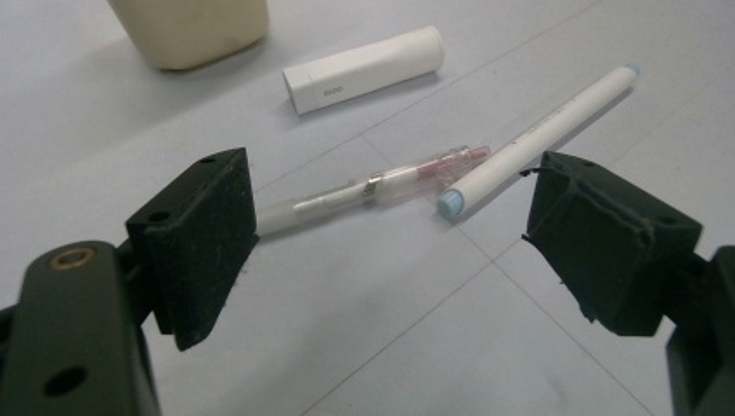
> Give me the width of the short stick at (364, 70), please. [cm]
2.4 centimeters.
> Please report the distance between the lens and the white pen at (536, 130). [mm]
181 millimeters.
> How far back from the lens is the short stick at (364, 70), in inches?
7.8 inches.
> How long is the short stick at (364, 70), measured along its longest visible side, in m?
0.088 meters.
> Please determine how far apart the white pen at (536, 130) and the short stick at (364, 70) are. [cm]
9.2 centimeters.
